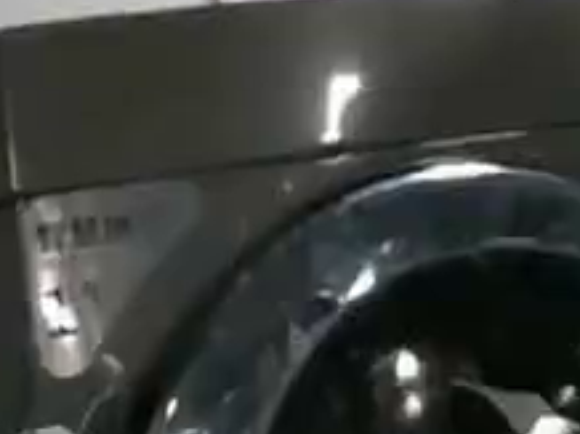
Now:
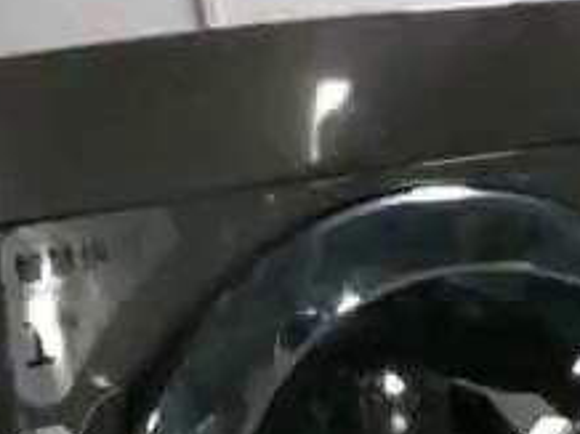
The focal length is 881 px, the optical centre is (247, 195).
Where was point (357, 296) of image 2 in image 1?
[377, 275]
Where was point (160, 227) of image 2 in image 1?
[183, 200]
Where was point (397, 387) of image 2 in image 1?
[412, 370]
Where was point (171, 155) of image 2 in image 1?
[194, 127]
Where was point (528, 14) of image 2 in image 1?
out of view
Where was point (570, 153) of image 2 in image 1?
out of view
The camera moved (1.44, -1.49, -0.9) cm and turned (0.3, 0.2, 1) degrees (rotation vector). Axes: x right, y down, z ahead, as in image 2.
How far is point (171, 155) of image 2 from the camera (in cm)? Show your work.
In image 1: (194, 127)
Lens distortion: small
Without the rotation = (194, 127) rotated by (-0.3, -0.2, -1) degrees = (190, 133)
Shift in y = 133 - 155 = -22 px
Pixels from centre = 133 - 195 = -62 px
Depth = (focal length · move down - pixels from centre · move ahead) / shift = (881 · (-1.49) - (-62) · (-0.9)) / (-22) = (-1312.69 - 55.8) / (-22) = -1368.49 / (-22) = 62.2 cm
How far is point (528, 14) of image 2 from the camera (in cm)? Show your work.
In image 1: out of view, so can't triangulate
Depth ≈ 74.5 cm
